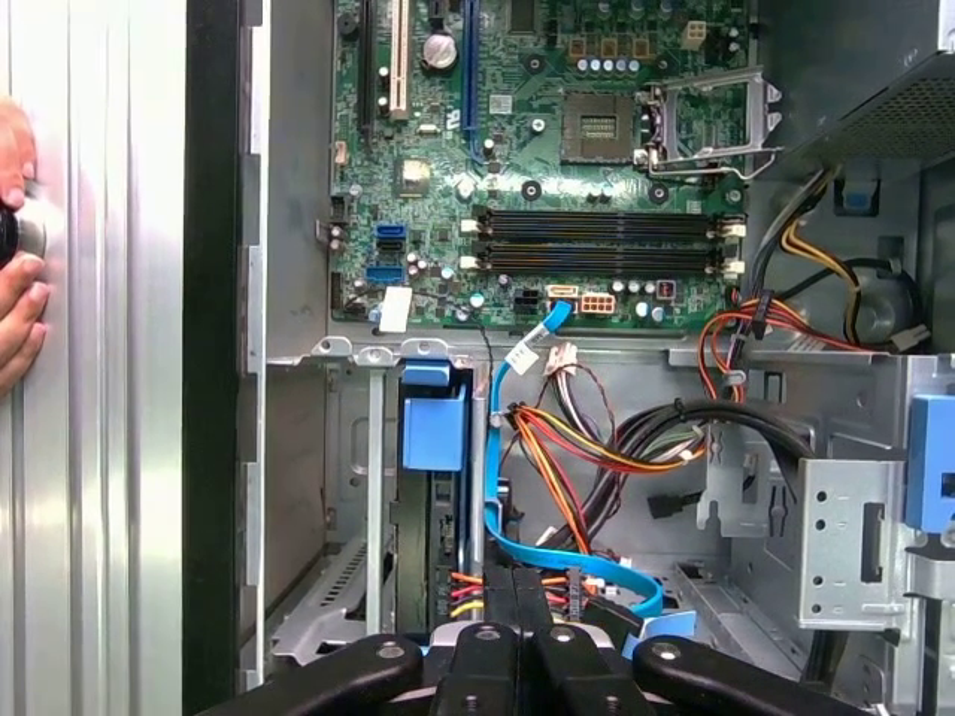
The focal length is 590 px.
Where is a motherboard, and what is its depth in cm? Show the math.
Location: (534, 152)
Endpoints: (333, 165), (745, 165)
Apparent span = 745 - 333 = 412 px
True span ≈ 24.2 cm
Depth = focal length * true span / apparent span = 590 * 24.2 / 412 = 34.7 cm
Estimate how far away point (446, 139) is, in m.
0.351
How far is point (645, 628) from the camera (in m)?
0.171
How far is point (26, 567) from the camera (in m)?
0.387
